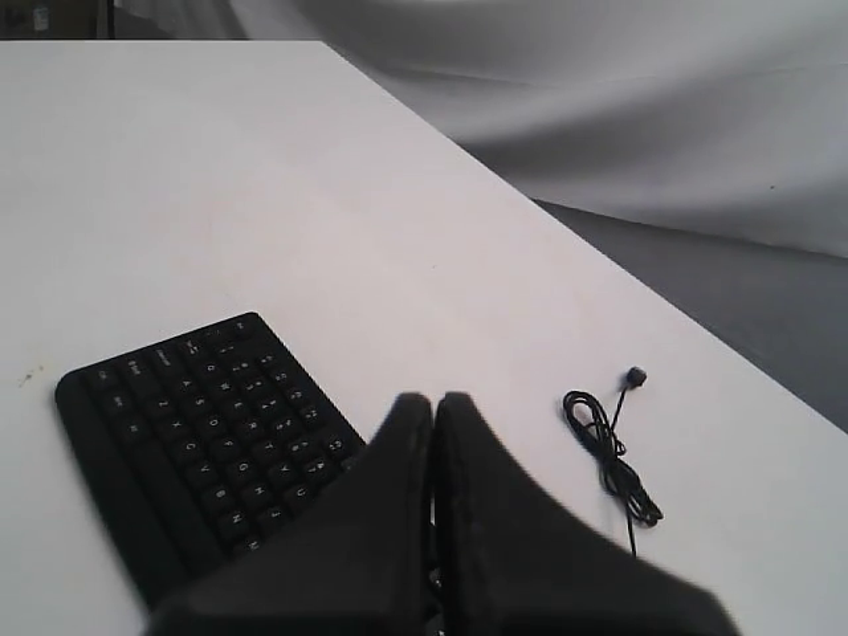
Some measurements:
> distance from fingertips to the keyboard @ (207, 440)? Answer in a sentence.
The gap from the gripper tips to the keyboard @ (207, 440) is around 31.6 centimeters.
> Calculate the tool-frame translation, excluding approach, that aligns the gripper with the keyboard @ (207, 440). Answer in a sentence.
To center the keyboard @ (207, 440) on the tool axis, the gripper moves 13.1 centimeters to the left and 15.3 centimeters down.
